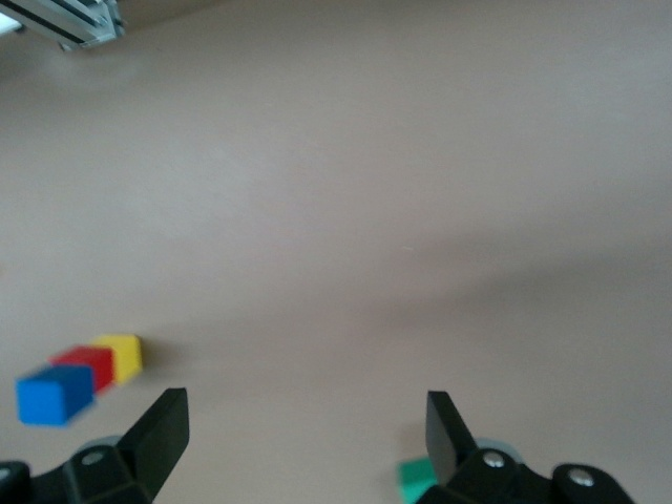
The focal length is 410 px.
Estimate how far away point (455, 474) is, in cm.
10.3
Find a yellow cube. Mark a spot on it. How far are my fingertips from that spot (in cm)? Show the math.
Where the fingertips would meet: at (311, 401), depth ≈ 16.4 cm
Yellow cube: at (124, 345), depth ≈ 53.4 cm
Ahead = object depth - fingertip depth = 53.4 - 16.4 = 37.0 cm
Right of the fingertips ≈ -27.3 cm
Down from the fingertips ≈ 6.3 cm
Straight-line distance = √(ahead² + right² + down²) = √(37.0² + (-27.3)² + 6.3²) = 46.4 cm
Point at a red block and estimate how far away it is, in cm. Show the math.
Pixel: (97, 357)
Edge pixels: (69, 348), (112, 377)
Span in pixels = √((112 - 69)² + (377 - 348)²) = 52 px
True span ≈ 6.5 cm
Distance = focal length × true span / span in pixels = 410 × 6.5 / 52 = 51.2 cm
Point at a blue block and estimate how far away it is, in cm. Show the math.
Pixel: (53, 394)
Edge pixels: (54, 365), (54, 425)
Span in pixels = 425 - 365 = 60 px
True span ≈ 6.4 cm
Distance = focal length × true span / span in pixels = 410 × 6.4 / 60 = 43.7 cm
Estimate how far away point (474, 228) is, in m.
0.506
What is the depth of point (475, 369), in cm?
53.1
